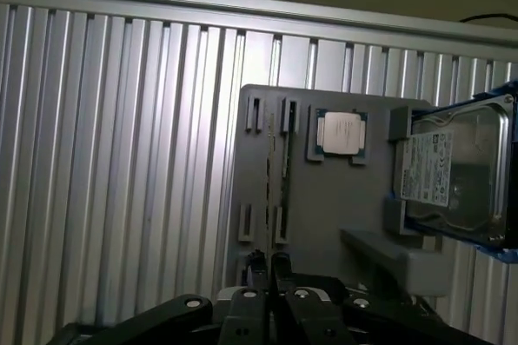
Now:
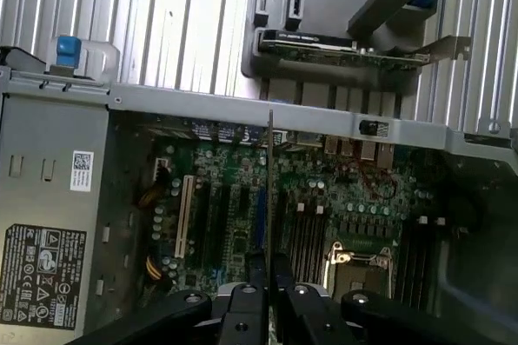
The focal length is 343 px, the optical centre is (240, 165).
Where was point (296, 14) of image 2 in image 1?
[283, 238]
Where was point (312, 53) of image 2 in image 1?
hidden
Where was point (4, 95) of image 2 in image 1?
out of view
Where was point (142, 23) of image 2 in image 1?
[117, 243]
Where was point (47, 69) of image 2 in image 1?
out of view
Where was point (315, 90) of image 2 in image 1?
hidden
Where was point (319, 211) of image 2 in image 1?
out of view
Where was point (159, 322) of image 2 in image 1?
on the gripper
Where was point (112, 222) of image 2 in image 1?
out of view
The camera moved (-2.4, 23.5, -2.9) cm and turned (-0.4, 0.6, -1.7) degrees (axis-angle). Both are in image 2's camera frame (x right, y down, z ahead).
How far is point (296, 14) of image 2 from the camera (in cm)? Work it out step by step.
Same point in image 1: (283, 238)
Lens distortion: small
Without the rotation = (283, 238) rotated by (0.4, -0.6, 1.7) degrees = (277, 237)
Parallax in y = 237 - 14 = 223 px
Pixels from centre = 237 - 165 = 72 px
Depth = (focal length * move down - pixels from centre * move ahead) / parallax = (343 * 23.5 - 72 * (-2.9)) / 223 = (8060.5 - (-208.8)) / 223 = 8269.3 / 223 = 37.1 cm
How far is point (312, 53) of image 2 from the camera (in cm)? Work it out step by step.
Same point in image 1: hidden, so can't triangulate
Estimated depth: about 32.6 cm
